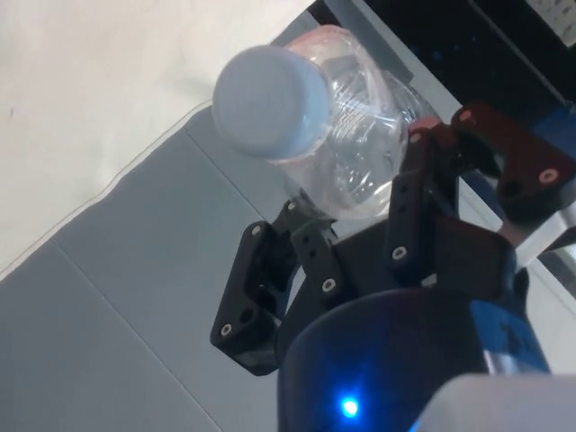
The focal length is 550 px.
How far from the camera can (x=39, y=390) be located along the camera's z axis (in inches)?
45.52

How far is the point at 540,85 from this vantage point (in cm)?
192.2

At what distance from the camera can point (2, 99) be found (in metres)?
0.384

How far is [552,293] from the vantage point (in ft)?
4.047

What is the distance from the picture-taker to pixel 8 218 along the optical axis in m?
0.543

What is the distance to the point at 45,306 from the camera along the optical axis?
1.176 m

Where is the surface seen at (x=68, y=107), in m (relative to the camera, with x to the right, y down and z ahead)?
(-0.184, -0.098, 0.459)

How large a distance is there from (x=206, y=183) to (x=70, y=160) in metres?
0.666

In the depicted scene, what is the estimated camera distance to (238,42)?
2.015 feet

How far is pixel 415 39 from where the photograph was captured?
2014 millimetres

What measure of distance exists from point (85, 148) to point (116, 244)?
0.684 m

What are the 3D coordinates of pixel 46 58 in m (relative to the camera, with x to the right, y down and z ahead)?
(-0.170, -0.116, 0.385)

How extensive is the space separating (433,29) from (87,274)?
1.502m

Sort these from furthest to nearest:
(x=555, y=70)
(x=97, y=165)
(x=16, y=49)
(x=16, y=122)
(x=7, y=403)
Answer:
(x=555, y=70) > (x=7, y=403) > (x=97, y=165) > (x=16, y=122) > (x=16, y=49)

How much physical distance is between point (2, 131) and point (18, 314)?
34.47 inches

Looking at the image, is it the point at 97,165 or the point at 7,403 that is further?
the point at 7,403

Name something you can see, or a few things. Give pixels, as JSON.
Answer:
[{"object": "bottle", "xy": [346, 172]}]

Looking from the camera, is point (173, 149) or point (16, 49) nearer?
point (16, 49)
